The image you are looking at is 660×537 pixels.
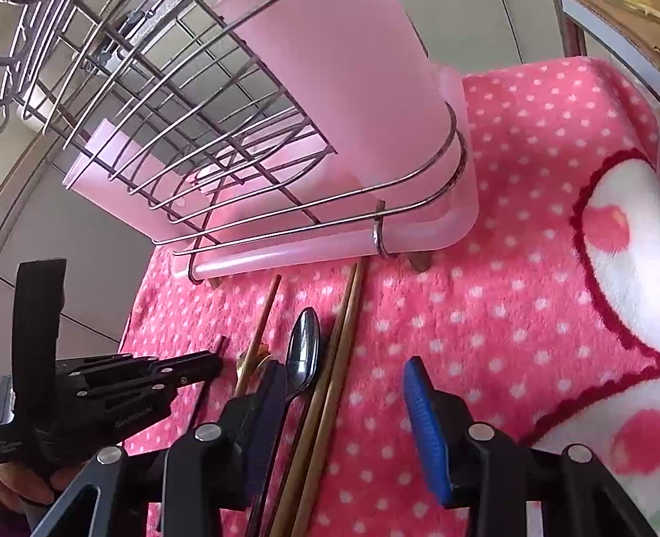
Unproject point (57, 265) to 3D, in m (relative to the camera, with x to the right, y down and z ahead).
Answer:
(-0.140, -0.003, 0.135)

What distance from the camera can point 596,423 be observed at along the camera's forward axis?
10.4 centimetres

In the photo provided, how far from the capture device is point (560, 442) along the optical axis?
0.362ft

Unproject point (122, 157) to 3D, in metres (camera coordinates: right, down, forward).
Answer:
(-0.158, -0.085, 0.218)

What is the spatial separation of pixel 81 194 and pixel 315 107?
21.2cm

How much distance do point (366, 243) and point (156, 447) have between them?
256 millimetres

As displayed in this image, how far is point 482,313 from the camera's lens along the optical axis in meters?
0.16

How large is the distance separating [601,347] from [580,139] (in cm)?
13.0

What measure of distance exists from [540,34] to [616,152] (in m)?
0.86

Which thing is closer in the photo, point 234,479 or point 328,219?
point 234,479

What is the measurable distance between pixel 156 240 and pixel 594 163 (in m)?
0.34

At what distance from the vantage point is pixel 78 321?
2.460 ft

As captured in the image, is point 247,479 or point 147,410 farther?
point 147,410

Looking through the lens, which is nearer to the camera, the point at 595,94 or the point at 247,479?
the point at 247,479

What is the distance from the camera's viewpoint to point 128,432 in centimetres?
14.7

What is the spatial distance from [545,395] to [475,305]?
61mm

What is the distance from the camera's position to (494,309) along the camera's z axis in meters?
0.16

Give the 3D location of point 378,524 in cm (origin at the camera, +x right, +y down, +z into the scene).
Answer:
(2.3, 12.9, 13.8)

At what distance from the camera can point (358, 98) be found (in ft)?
0.39

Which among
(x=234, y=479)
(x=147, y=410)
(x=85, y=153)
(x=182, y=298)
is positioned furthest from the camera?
(x=182, y=298)

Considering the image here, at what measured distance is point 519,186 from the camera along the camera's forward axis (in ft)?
0.60

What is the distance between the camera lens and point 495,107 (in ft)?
0.70

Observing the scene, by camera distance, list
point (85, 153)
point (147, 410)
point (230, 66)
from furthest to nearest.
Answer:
point (230, 66), point (85, 153), point (147, 410)
